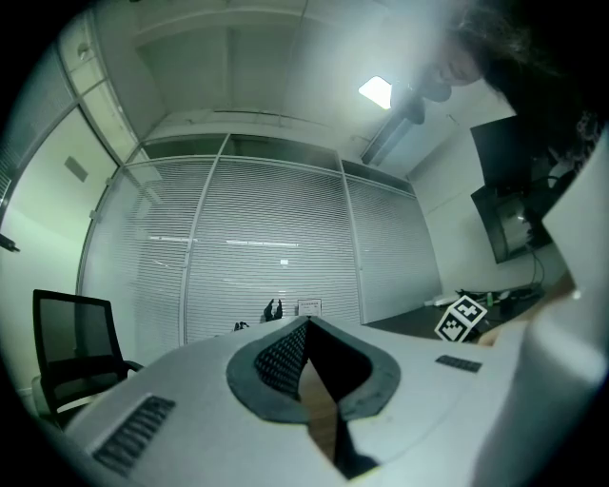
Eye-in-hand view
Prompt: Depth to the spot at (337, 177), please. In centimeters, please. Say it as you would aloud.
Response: one hundred forty-seven centimetres

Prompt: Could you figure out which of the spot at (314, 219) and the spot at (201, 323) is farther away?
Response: the spot at (314, 219)

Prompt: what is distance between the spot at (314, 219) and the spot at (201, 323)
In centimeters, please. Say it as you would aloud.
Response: one hundred fifteen centimetres

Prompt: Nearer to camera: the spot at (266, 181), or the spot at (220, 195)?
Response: the spot at (220, 195)

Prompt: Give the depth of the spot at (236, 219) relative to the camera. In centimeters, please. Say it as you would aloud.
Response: one hundred three centimetres

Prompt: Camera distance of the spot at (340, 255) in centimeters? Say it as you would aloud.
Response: one hundred seventeen centimetres

